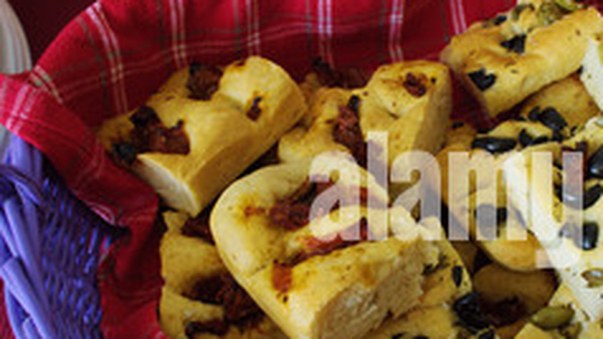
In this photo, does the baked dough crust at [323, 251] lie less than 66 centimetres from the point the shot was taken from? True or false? true
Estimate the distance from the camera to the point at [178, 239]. roughly 46.7 centimetres
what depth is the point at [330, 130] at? roughly 48.7 centimetres
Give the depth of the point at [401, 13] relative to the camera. roughly 52.4 centimetres
